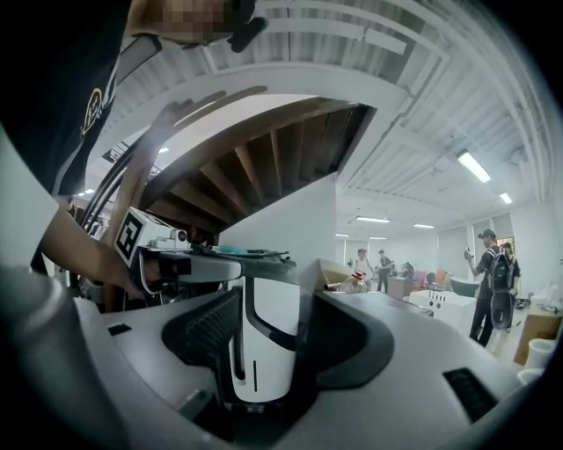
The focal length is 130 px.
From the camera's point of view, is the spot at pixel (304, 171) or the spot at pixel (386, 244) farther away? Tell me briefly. Probably the spot at pixel (386, 244).
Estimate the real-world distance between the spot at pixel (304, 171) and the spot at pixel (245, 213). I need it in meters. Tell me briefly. About 1.01 metres.
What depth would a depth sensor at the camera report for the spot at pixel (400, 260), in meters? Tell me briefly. Roughly 4.40 metres from the viewpoint.
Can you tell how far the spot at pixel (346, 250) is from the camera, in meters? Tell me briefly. Estimated at 5.73 metres.
